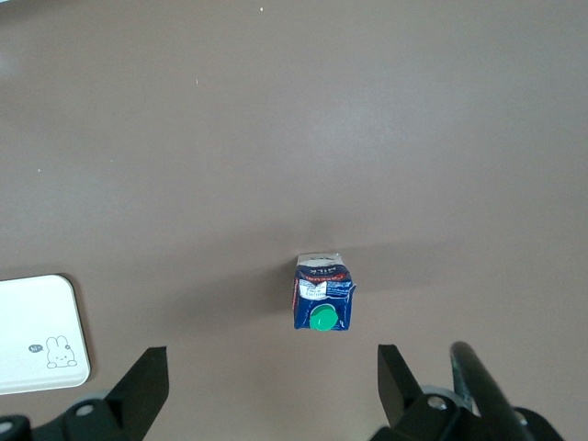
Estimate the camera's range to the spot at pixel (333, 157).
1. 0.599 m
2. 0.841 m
1
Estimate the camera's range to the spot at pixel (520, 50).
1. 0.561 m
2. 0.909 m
1
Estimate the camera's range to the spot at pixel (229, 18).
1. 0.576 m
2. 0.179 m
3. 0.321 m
1
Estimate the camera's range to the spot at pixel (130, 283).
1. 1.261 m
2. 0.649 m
2
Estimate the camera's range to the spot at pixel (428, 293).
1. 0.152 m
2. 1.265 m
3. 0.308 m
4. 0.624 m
4
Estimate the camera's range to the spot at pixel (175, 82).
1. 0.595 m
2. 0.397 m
1
